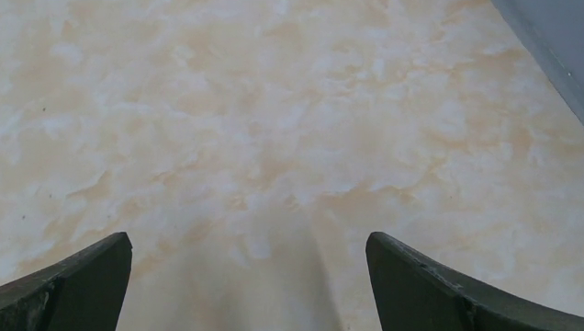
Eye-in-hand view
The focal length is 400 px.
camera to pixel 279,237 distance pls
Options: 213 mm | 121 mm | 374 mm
213 mm
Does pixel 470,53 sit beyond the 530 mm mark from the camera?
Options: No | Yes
No
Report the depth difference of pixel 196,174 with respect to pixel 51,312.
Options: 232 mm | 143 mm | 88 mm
143 mm
